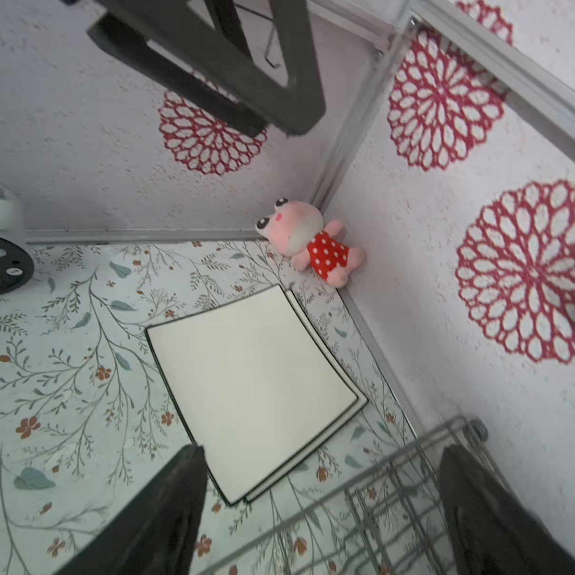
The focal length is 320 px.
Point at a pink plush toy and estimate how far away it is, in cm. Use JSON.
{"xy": [297, 232], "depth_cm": 59.2}
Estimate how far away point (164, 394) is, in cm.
39.5
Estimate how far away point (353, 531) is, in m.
0.39
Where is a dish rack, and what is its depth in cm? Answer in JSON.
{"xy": [386, 535], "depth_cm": 40.1}
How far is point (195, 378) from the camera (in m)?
0.42
